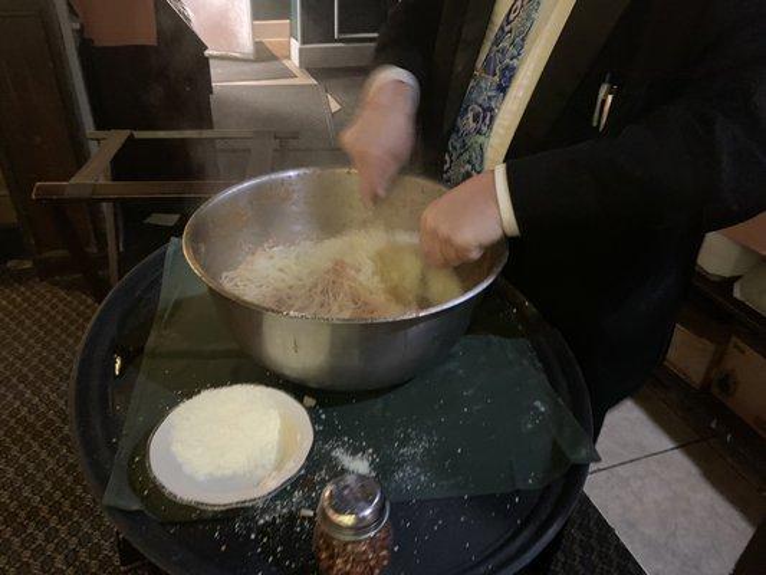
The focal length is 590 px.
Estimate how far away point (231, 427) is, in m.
0.820
